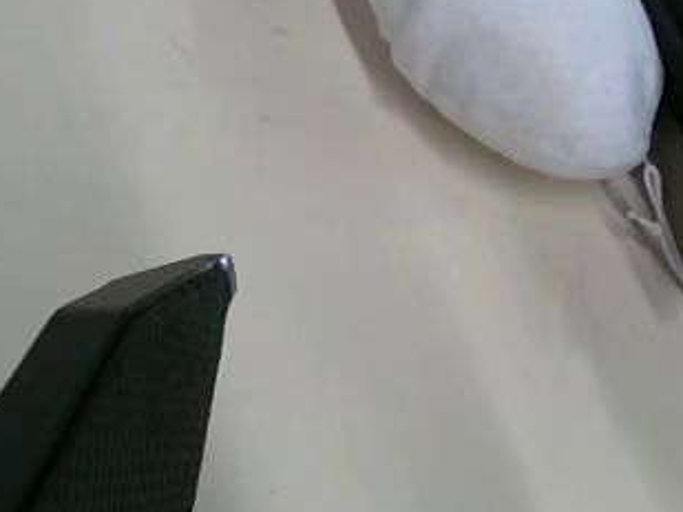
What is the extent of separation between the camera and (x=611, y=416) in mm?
182

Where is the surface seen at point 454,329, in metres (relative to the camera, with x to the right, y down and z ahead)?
(0.025, 0.016, 0.191)

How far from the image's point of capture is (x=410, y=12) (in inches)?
7.89

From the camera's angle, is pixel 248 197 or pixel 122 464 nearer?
pixel 122 464

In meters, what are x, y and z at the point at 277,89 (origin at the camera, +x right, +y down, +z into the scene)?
(-0.016, -0.042, 0.220)

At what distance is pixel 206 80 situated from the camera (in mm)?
221

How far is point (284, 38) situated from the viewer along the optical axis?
228 millimetres

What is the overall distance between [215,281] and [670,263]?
132 mm

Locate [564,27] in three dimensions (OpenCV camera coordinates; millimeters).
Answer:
(50, -51, 188)

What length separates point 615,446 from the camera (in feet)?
0.588

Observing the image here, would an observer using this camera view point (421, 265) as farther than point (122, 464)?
Yes

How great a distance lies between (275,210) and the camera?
20.4 centimetres

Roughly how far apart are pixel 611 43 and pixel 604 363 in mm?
72

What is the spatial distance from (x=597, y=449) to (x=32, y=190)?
13.7cm

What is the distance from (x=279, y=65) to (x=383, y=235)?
5.6 cm

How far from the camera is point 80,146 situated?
21.0 centimetres

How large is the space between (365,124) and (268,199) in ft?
0.104

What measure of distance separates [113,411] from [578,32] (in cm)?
14.9

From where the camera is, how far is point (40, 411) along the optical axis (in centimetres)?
6.9

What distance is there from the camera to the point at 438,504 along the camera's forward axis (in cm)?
17.4

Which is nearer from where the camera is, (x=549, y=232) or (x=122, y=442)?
(x=122, y=442)
